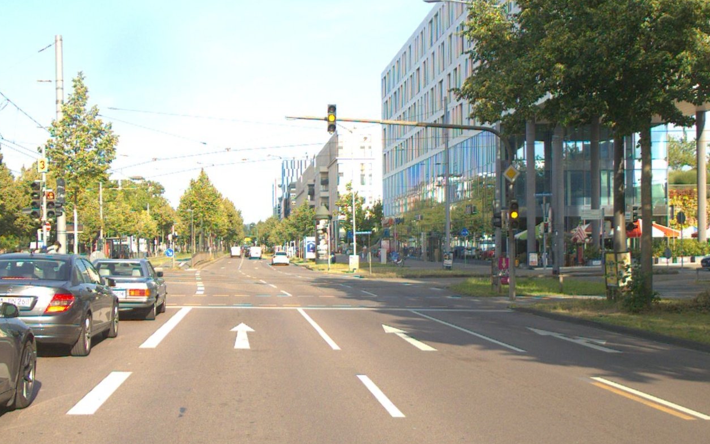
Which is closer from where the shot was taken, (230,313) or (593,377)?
(593,377)

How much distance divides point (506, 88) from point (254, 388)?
13090mm

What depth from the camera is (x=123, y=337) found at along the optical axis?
1573 centimetres

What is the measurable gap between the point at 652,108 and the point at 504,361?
9.85 m

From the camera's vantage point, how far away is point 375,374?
1161cm

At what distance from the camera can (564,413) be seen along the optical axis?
882 centimetres

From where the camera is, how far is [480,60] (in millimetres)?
23945

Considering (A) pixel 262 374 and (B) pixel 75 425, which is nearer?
(B) pixel 75 425

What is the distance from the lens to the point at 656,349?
15.5m

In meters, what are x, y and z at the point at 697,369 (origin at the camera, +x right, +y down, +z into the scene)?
(4.67, 1.93, 12.76)

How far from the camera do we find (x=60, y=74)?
32.9m

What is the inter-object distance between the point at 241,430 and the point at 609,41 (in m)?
14.2

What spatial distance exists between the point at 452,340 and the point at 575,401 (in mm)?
6478

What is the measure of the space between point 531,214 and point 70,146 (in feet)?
139

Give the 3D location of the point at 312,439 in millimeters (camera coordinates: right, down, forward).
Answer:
(-353, 1697, 7427)

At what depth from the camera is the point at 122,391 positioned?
31.7 ft

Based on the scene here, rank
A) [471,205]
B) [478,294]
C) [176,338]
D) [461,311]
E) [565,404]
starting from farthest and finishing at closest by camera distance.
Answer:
[471,205] > [478,294] > [461,311] > [176,338] > [565,404]

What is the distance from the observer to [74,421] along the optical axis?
797 centimetres

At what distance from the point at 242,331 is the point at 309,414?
8666mm

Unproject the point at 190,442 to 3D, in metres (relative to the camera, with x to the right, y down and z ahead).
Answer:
(-1.33, 1.70, 7.26)

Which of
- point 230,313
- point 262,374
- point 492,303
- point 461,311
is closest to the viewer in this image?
point 262,374

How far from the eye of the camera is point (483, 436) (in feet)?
25.4

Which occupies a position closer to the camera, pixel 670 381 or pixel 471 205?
pixel 670 381
